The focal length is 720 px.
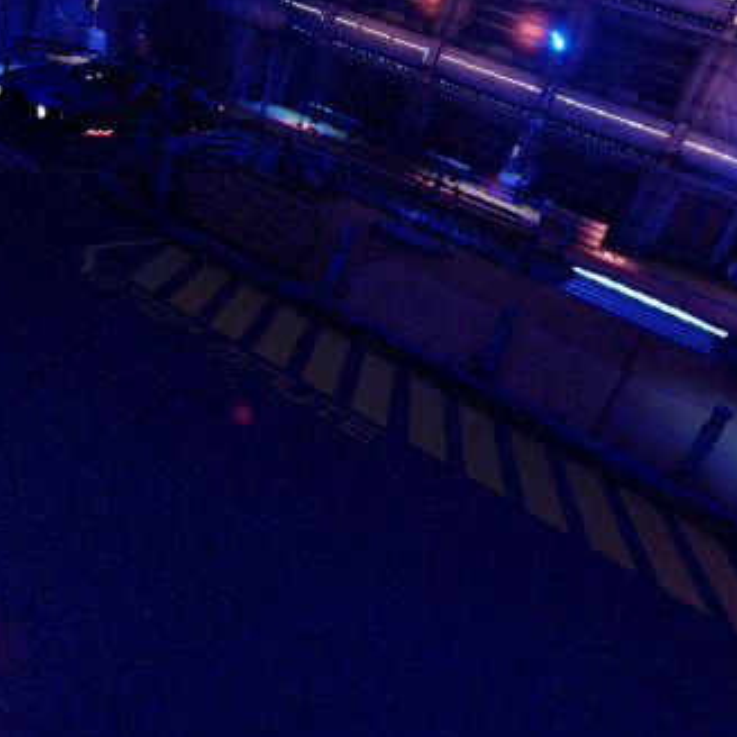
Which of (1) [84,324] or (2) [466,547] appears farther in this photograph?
(1) [84,324]

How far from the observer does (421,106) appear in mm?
29481

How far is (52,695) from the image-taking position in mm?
4154

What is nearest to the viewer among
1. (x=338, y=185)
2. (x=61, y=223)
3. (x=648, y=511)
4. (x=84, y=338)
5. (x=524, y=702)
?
(x=524, y=702)

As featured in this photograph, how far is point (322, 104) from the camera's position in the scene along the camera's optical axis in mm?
31434

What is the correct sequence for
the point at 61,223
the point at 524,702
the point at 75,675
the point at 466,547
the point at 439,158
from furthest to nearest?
the point at 439,158
the point at 61,223
the point at 466,547
the point at 524,702
the point at 75,675

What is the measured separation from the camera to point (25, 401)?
21.1ft

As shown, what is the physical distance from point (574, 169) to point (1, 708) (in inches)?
1090

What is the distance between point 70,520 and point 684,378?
38.5 feet

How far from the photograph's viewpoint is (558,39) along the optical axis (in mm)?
24694

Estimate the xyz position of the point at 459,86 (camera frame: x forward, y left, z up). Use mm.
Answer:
(28208, -3628, 11386)

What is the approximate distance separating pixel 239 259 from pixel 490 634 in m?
7.21

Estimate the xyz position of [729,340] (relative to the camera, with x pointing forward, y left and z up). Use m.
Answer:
(19.17, -9.46, 0.80)

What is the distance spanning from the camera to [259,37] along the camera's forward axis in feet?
92.1

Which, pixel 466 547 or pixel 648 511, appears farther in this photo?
pixel 648 511

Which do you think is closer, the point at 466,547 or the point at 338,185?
the point at 466,547

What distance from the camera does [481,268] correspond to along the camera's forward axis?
1623 centimetres

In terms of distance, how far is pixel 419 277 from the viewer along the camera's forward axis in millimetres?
13770

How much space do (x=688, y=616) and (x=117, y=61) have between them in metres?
15.2

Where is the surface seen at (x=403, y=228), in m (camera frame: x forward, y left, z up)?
(16.71, -0.80, 3.34)

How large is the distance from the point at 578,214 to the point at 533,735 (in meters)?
22.1

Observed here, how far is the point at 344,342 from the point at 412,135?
72.3 feet

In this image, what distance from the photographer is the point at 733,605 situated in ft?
24.8
